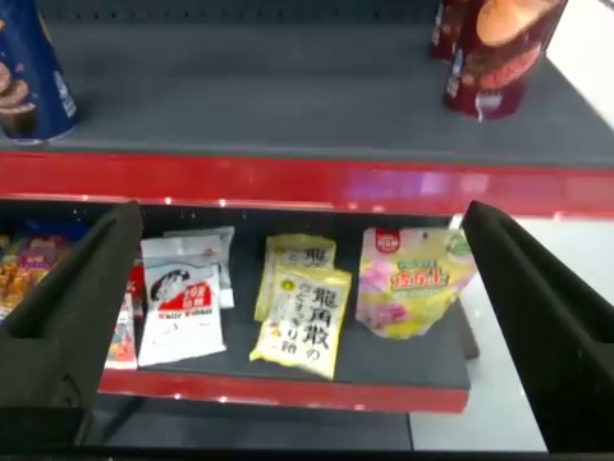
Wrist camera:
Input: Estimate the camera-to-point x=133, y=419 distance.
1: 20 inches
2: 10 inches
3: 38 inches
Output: 3: 38 inches
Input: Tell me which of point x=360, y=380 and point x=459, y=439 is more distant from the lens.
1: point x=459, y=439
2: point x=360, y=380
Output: 1: point x=459, y=439
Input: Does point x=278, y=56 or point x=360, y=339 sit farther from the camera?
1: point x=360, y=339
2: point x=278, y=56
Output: 1: point x=360, y=339
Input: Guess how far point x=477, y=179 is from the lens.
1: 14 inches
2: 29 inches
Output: 1: 14 inches
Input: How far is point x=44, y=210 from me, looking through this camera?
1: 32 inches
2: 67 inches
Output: 1: 32 inches
